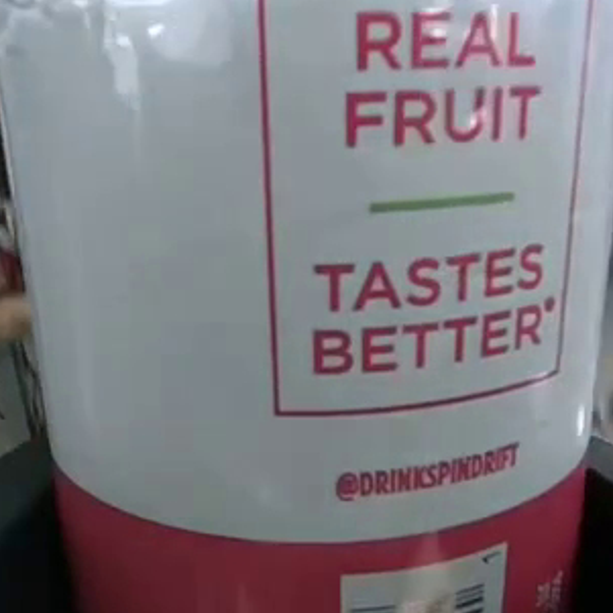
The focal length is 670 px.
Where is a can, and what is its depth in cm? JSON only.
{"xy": [314, 135], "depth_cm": 5.5}
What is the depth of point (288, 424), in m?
0.06
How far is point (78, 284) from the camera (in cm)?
6.4
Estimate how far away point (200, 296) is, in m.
0.06
